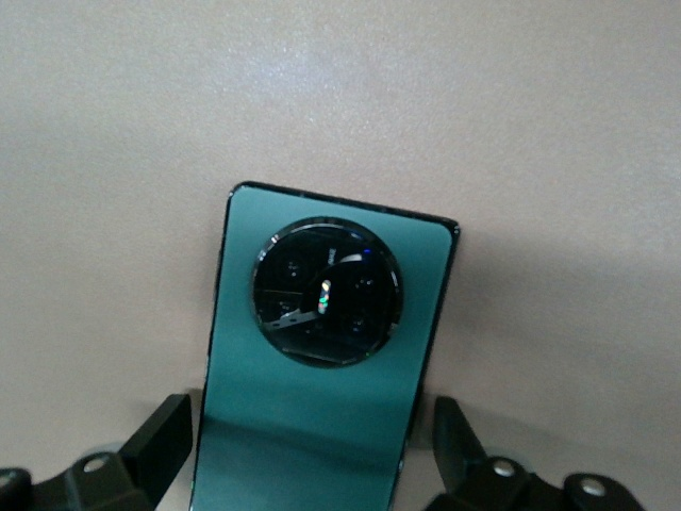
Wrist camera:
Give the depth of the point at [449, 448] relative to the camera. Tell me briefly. Depth: 127 mm.
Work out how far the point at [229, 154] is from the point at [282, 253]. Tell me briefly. Roughly 39 mm in a straight line.
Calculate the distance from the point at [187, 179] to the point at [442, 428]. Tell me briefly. Roughly 118 mm.
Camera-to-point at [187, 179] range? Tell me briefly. Approximately 137 mm.
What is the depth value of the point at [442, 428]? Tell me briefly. Depth: 134 mm.
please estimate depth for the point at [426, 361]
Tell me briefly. Maybe 134 mm.
